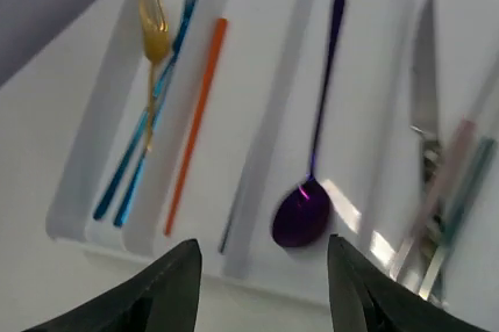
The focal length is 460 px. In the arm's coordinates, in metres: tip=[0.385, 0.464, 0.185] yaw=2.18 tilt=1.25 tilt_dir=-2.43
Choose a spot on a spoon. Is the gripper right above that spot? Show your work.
Spoon: at (303, 215)
Going straight down, the gripper lands at: (342, 301)
Gap right in the picture ≈ -0.017 m
Gap up in the picture ≈ 0.049 m
Picture right, in the arm's axes = (cos(yaw), sin(yaw)) = (cos(2.18), sin(2.18)) = (-0.572, 0.820)
Picture up, in the arm's axes = (-sin(yaw), cos(yaw)) = (-0.820, -0.572)
Move = gap right × picture right + gap up × picture up = -0.017 × (-0.572, 0.820) + 0.049 × (-0.820, -0.572) = (-0.030, -0.042) m
Goal = tip + move = (0.385, 0.464) + (-0.030, -0.042) = (0.355, 0.422) m
Length of the move = √((-0.030)² + (-0.042)²) = 0.052 m
Lined up (within 0.02 m)? 0.052 ≥ 0.02, so no
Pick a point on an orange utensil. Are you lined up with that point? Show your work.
Orange utensil: at (220, 29)
Going straight down, the gripper lands at: (342, 301)
Gap right in the picture ≈ -0.082 m
Gap up in the picture ≈ 0.212 m
Picture right, in the arm's axes = (cos(yaw), sin(yaw)) = (cos(2.18), sin(2.18)) = (-0.572, 0.820)
Picture up, in the arm's axes = (-sin(yaw), cos(yaw)) = (-0.820, -0.572)
Move = gap right × picture right + gap up × picture up = -0.082 × (-0.572, 0.820) + 0.212 × (-0.820, -0.572) = (-0.127, -0.189) m
Goal = tip + move = (0.385, 0.464) + (-0.127, -0.189) = (0.258, 0.275) m
Length of the move = √((-0.127)² + (-0.189)²) = 0.228 m
Lined up (within 0.02 m)? 0.228 ≥ 0.02, so no
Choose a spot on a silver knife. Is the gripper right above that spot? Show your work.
Silver knife: at (423, 122)
Going straight down, the gripper lands at: (342, 301)
Gap right in the picture ≈ 0.059 m
Gap up in the picture ≈ 0.106 m
Picture right, in the arm's axes = (cos(yaw), sin(yaw)) = (cos(2.18), sin(2.18)) = (-0.572, 0.820)
Picture up, in the arm's axes = (-sin(yaw), cos(yaw)) = (-0.820, -0.572)
Move = gap right × picture right + gap up × picture up = 0.059 × (-0.572, 0.820) + 0.106 × (-0.820, -0.572) = (-0.121, -0.012) m
Goal = tip + move = (0.385, 0.464) + (-0.121, -0.012) = (0.264, 0.452) m
Length of the move = √((-0.121)² + (-0.012)²) = 0.122 m
Lined up (within 0.02 m)? 0.122 ≥ 0.02, so no
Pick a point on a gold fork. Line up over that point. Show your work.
Gold fork: at (157, 45)
Going straight down, the gripper lands at: (342, 301)
Gap right in the picture ≈ -0.139 m
Gap up in the picture ≈ 0.210 m
Picture right, in the arm's axes = (cos(yaw), sin(yaw)) = (cos(2.18), sin(2.18)) = (-0.572, 0.820)
Picture up, in the arm's axes = (-sin(yaw), cos(yaw)) = (-0.820, -0.572)
Move = gap right × picture right + gap up × picture up = -0.139 × (-0.572, 0.820) + 0.210 × (-0.820, -0.572) = (-0.093, -0.234) m
Goal = tip + move = (0.385, 0.464) + (-0.093, -0.234) = (0.292, 0.230) m
Length of the move = √((-0.093)² + (-0.234)²) = 0.252 m
Lined up before the move (within 0.02 m)? 0.252 ≥ 0.02, so no
